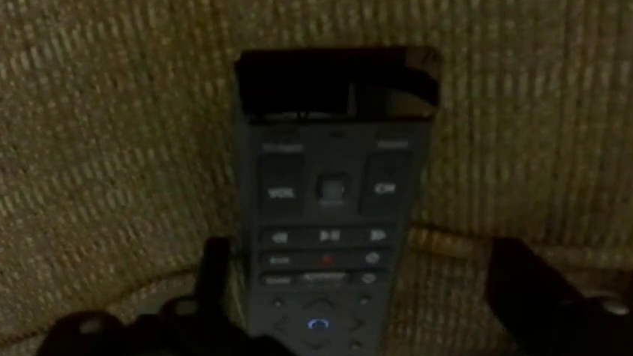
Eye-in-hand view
Query: What's the straight distance from the surface at 123,111 over to the surface at 226,0?
A: 4.1 centimetres
B: 2.2 centimetres
Result: A
Query: For this image, is the surface at 226,0 less than 6 centimetres away from the camera?
A: Yes
B: No
Result: B
Query: Who's farther from the camera here, the surface at 394,25 or the surface at 507,209?
A: the surface at 507,209
B: the surface at 394,25
Result: A
Query: What's the range from the camera to the surface at 620,140?
A: 1.6 centimetres
B: 7.1 centimetres
C: 15.0 centimetres
D: 3.3 centimetres
Result: C
Query: Tell me the distance from the viewpoint to the surface at 448,245.
A: 5.0 centimetres
B: 16.8 centimetres
C: 9.2 centimetres
D: 30.7 centimetres
Result: B
Query: Checking: how far is the surface at 172,239 from my camera right now?
A: 6.9 centimetres
B: 10.8 centimetres
C: 16.9 centimetres
Result: C
Query: What's the camera's distance to the surface at 123,111?
A: 21.4 centimetres
B: 15.0 centimetres
Result: B
